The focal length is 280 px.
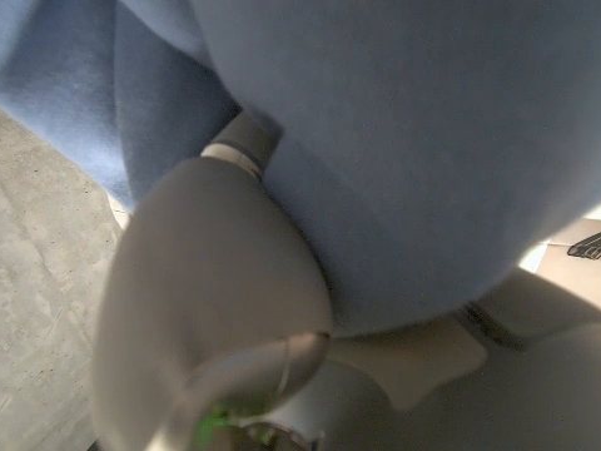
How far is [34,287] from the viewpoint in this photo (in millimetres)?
791

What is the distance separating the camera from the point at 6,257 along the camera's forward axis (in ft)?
2.373

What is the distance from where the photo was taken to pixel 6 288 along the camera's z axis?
0.732 meters

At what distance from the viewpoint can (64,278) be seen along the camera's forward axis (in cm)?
86.4

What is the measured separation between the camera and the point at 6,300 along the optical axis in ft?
2.407

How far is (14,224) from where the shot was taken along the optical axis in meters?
0.731

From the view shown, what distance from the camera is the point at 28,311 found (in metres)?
0.783

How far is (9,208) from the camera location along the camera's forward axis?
2.354 ft

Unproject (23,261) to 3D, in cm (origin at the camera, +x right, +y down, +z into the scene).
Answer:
(-79.3, 9.4, 75.8)

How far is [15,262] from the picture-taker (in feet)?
2.436
